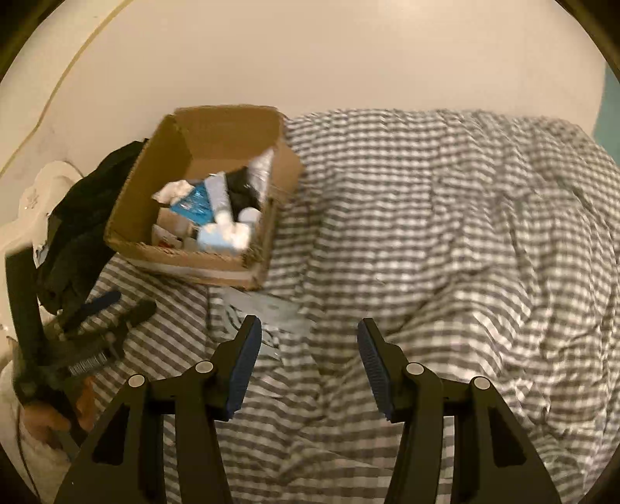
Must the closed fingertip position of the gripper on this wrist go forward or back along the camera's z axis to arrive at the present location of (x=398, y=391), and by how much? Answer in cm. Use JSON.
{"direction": "back", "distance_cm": 6.2}

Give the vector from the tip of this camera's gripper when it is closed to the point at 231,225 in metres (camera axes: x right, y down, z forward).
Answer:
(-0.095, -0.076, 0.148)

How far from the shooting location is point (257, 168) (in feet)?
0.985

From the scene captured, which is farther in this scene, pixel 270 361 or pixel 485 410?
pixel 270 361

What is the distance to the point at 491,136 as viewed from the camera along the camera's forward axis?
289mm

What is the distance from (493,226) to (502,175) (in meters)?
0.105

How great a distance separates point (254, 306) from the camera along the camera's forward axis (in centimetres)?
32.3

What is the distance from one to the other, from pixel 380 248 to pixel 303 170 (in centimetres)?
19.9

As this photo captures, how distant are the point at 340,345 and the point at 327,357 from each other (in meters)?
0.022

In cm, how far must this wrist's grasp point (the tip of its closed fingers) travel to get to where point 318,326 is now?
17.6

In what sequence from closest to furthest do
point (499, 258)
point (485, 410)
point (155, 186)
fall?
point (485, 410)
point (499, 258)
point (155, 186)

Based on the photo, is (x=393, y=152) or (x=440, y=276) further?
(x=393, y=152)

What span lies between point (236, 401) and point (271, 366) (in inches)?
8.97

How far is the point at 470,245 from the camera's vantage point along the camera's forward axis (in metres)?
0.270

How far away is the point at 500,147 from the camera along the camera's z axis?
281 mm

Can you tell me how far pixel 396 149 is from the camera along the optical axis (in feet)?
1.214

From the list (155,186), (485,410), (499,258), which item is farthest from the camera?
(155,186)

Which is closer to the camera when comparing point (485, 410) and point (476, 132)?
point (485, 410)

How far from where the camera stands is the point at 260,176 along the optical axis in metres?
0.297

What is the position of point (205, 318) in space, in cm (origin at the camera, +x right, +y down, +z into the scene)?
(-14.5, 8.5, 30.4)

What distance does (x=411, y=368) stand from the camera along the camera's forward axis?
74mm

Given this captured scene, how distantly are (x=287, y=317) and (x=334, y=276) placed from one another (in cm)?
8.5

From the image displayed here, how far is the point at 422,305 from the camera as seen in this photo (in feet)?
0.864

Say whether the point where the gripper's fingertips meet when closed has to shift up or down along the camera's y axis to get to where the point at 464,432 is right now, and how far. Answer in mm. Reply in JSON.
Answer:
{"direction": "down", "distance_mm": 21}

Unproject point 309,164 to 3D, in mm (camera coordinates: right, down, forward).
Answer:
(0, -170, 413)

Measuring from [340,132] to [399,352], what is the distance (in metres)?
0.432

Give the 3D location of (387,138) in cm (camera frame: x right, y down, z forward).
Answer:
(14.2, -21.5, 37.9)
